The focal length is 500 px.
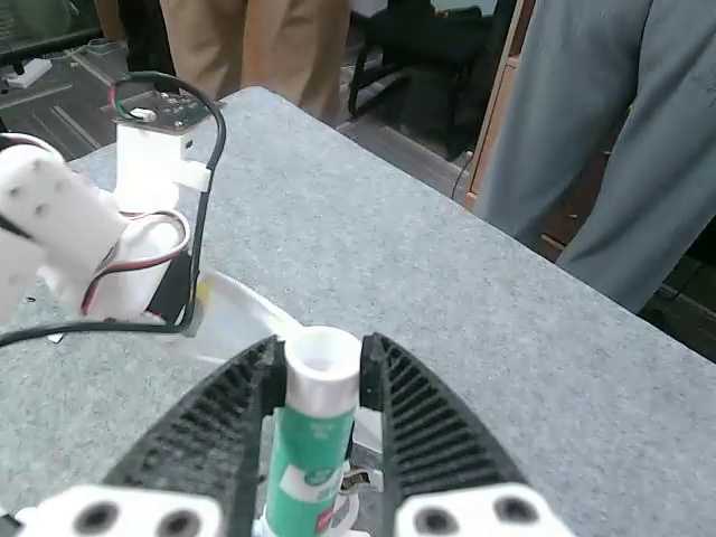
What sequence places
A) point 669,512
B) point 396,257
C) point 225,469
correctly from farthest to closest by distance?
point 396,257
point 669,512
point 225,469

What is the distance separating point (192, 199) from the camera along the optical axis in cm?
55.3

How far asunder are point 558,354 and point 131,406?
0.355 m

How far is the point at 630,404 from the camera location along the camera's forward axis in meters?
0.414

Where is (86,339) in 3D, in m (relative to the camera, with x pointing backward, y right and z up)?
(-0.428, -0.236, -0.060)

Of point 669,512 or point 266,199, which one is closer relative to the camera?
point 669,512

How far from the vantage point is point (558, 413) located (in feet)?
1.331

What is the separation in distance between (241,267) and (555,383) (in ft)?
0.991

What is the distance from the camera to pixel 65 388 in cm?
39.8

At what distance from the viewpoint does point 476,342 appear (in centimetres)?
44.4

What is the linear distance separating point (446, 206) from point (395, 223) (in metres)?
0.065

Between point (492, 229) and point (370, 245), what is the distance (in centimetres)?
13.4

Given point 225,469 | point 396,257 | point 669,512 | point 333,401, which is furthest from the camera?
point 396,257

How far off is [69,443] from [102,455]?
0.028 metres

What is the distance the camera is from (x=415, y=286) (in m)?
0.482

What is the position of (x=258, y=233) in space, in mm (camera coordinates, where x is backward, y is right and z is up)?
(-519, -111, 37)

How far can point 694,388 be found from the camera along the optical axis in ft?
1.401

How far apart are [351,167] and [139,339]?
30.1 cm

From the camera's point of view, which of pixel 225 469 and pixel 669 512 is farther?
pixel 669 512

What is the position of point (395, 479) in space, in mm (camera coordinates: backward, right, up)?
(-85, 5, -35)

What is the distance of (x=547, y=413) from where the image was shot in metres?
0.405

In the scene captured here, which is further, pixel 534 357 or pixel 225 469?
pixel 534 357

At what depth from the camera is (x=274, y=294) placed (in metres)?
0.468
